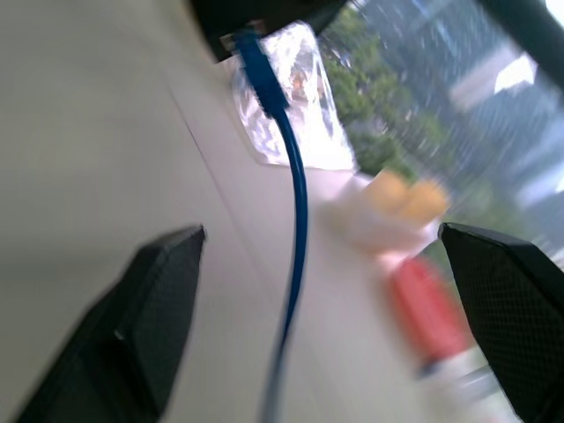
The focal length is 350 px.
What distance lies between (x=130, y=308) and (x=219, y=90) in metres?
0.42

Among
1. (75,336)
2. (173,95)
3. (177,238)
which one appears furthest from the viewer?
(173,95)

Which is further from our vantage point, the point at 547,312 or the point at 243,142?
the point at 243,142

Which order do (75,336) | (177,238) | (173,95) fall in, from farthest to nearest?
(173,95), (177,238), (75,336)

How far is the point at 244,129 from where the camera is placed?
44.1 cm

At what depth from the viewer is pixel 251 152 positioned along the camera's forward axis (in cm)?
42.8

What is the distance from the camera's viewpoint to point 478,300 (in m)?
0.08

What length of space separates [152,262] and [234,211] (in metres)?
0.27

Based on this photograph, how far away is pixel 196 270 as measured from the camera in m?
0.09

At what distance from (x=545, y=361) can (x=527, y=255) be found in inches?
0.80

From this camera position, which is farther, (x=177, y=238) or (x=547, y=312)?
(x=177, y=238)

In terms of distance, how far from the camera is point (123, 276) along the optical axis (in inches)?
2.68

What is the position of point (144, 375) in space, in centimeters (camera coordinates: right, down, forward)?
(-2.4, 2.9, 6.2)

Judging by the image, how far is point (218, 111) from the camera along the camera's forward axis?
1.355ft

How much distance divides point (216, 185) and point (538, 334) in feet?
0.99

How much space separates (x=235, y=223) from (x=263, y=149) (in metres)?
0.16

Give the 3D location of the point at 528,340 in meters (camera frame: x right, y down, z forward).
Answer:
(0.048, 0.025, 0.066)

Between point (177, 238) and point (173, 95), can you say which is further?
point (173, 95)

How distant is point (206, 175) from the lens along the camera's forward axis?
0.34 m

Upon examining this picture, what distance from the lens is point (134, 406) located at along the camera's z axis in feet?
0.21

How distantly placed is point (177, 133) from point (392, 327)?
14.16 inches

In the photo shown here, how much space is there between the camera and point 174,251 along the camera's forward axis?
3.07 inches

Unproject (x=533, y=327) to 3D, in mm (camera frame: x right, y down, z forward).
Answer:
(48, 22, 65)
